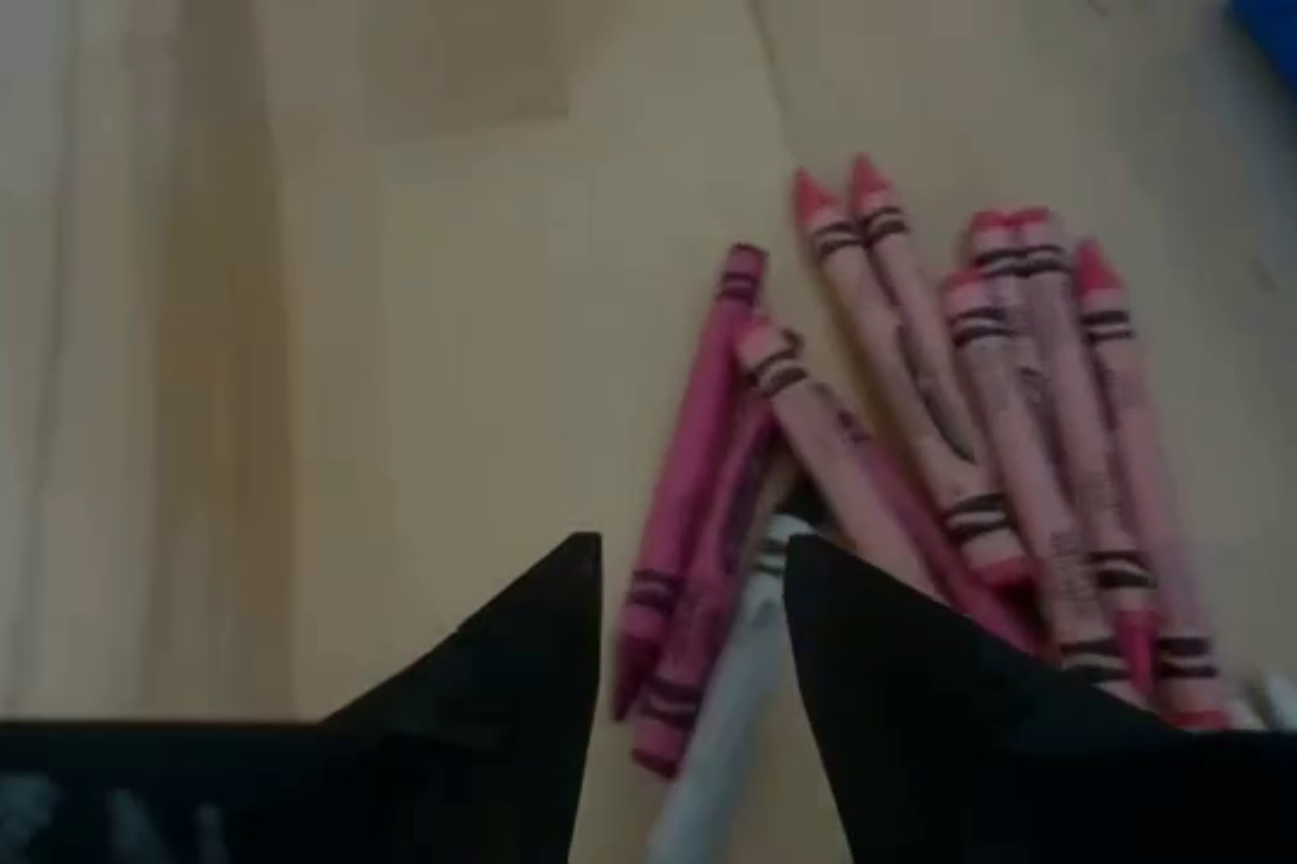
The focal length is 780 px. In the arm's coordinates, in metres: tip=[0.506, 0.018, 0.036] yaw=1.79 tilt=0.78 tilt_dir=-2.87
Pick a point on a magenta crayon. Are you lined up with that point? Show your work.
Magenta crayon: pixel (677, 684)
Where the gripper would land if lowered straight down: (700, 611)
Error right in the picture ≈ -0.004 m
Error up in the picture ≈ -0.011 m
Picture right, in the arm's axes = (cos(yaw), sin(yaw)) = (cos(1.79), sin(1.79)) = (-0.217, 0.976)
Picture up, in the arm's axes = (-sin(yaw), cos(yaw)) = (-0.976, -0.217)
Move = error right × picture right + error up × picture up = -0.004 × (-0.217, 0.976) + (-0.011) × (-0.976, -0.217) = (0.012, -0.002) m
Goal = tip + move = (0.506, 0.018) + (0.012, -0.002) = (0.518, 0.016) m
Distance to move = √(0.012² + (-0.002)²) = 0.012 m
Lined up (within 0.02 m)? 0.012 < 0.02, so yes
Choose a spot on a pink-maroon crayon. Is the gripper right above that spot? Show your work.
Pink-maroon crayon: pixel (703, 422)
Where the gripper would land if lowered straight down: (700, 611)
Error right in the picture ≈ 0.003 m
Error up in the picture ≈ 0.034 m
Picture right, in the arm's axes = (cos(yaw), sin(yaw)) = (cos(1.79), sin(1.79)) = (-0.217, 0.976)
Picture up, in the arm's axes = (-sin(yaw), cos(yaw)) = (-0.976, -0.217)
Move = error right × picture right + error up × picture up = 0.003 × (-0.217, 0.976) + 0.034 × (-0.976, -0.217) = (-0.034, -0.004) m
Goal = tip + move = (0.506, 0.018) + (-0.034, -0.004) = (0.472, 0.014) m
Distance to move = √((-0.034)² + (-0.004)²) = 0.034 m
Lined up (within 0.02 m)? 0.034 ≥ 0.02, so no
